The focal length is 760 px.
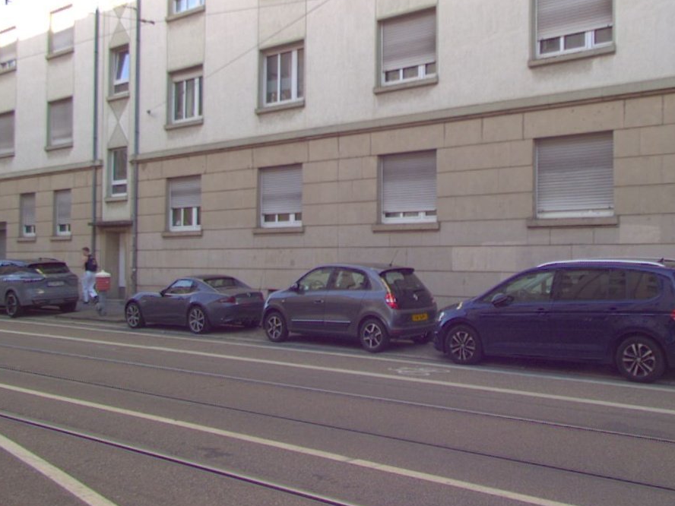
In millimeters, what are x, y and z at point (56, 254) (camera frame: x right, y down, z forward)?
(-10026, 47, 27711)

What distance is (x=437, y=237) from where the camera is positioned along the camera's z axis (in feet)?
55.7

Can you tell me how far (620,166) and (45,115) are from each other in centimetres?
2179

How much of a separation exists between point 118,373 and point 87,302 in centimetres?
1541

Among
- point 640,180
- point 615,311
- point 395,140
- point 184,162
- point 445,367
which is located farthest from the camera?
point 184,162

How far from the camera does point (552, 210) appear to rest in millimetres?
15392

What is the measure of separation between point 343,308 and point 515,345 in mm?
3632

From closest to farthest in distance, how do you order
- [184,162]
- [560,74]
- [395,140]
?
[560,74] < [395,140] < [184,162]

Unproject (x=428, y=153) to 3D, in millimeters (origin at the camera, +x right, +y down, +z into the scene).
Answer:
(2107, -2231, 17367)

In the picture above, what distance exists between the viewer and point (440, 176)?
55.5 feet

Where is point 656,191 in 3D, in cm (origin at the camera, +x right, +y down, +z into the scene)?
(593, -110, 1380)

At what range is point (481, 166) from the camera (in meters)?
16.3

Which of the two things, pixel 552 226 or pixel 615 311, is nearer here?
pixel 615 311

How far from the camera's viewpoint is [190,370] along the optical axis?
10.7 metres

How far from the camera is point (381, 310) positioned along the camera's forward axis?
13.2m

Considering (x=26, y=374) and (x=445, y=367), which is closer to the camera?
(x=26, y=374)

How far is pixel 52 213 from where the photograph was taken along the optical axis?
28.0 m

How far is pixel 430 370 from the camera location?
36.5 ft

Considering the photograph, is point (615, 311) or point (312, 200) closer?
point (615, 311)

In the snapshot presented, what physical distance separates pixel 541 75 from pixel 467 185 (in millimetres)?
2728

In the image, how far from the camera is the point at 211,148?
2199cm

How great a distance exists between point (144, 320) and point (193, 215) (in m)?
5.83

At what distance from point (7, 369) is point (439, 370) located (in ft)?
20.1
